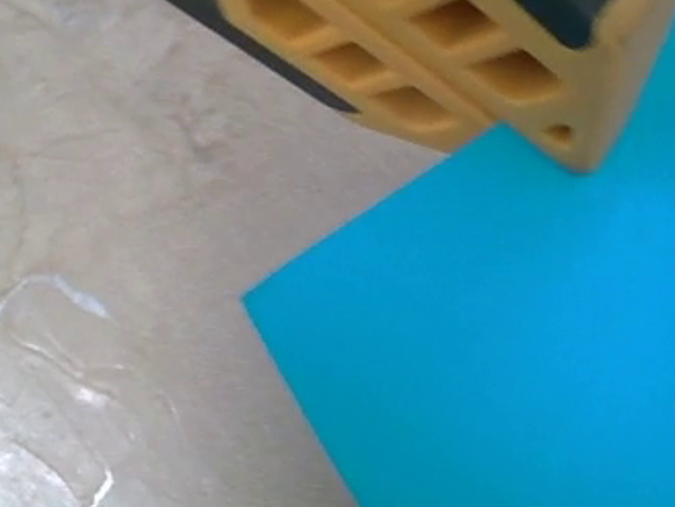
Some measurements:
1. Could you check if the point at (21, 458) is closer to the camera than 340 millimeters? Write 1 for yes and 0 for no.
1
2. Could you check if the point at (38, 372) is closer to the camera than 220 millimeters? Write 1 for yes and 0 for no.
1
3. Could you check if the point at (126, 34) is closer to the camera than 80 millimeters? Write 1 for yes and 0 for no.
0
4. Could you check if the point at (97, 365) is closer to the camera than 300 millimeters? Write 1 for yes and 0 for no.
1
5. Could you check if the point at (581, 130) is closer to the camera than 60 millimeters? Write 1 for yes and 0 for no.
0
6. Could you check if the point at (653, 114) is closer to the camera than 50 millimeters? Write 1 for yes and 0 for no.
0
